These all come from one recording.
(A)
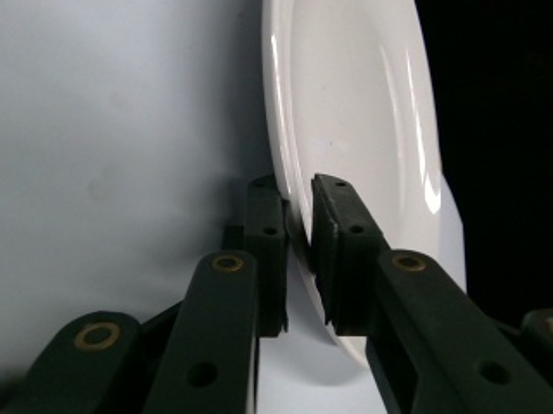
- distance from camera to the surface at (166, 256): 0.086 m
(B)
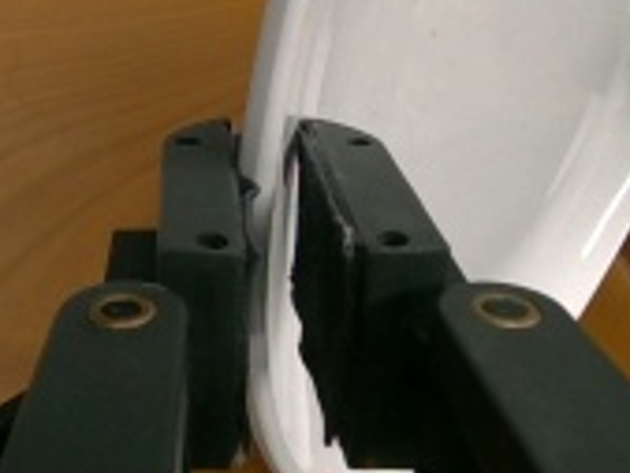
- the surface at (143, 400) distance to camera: 0.063 m
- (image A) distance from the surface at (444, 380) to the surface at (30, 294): 0.065 m
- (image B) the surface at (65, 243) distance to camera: 0.204 m
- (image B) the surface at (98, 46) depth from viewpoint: 0.245 m
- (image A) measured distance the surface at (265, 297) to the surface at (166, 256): 0.025 m
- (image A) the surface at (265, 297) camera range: 0.083 m
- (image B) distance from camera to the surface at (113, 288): 0.077 m
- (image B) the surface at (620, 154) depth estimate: 0.239 m
